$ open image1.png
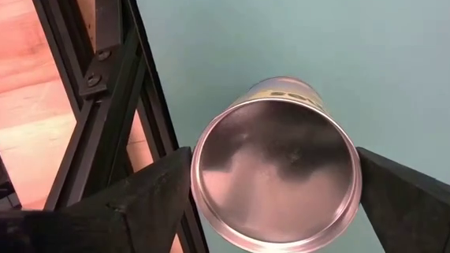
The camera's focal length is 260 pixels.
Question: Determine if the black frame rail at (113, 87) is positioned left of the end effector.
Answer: yes

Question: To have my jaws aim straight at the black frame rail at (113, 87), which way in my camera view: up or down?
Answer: up

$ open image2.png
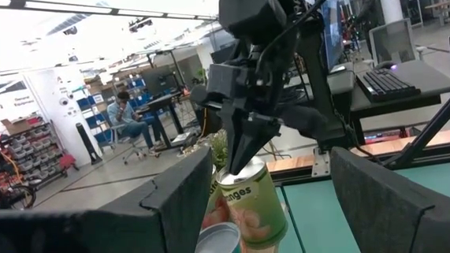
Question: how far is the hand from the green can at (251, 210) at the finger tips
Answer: about 21.4 cm

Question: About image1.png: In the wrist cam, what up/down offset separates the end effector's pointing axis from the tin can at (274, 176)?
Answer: 0.6 cm down

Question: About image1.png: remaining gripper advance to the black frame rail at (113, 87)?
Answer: about 4.2 cm

